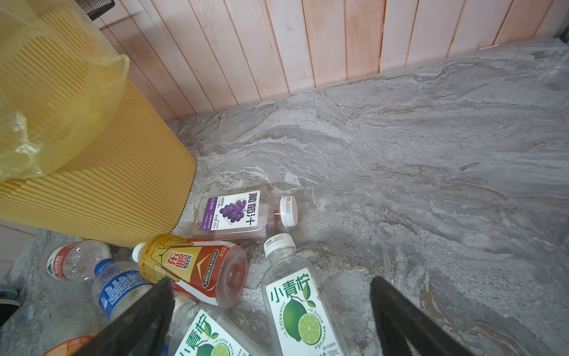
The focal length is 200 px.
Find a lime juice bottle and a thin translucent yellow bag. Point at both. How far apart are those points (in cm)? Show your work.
Lime juice bottle: pixel (305, 329), depth ≈ 19.2 cm
Thin translucent yellow bag: pixel (64, 71), depth ≈ 20.8 cm
Difference across the image ≈ 34.8 cm
Depth difference = 20.8 - 19.2 = 1.6 cm
Distance = √(difference across the image² + depth difference²) = √(34.8² + 1.6²) = 34.8 cm
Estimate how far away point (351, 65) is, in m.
0.43
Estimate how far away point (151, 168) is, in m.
0.32
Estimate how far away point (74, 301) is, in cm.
35.8
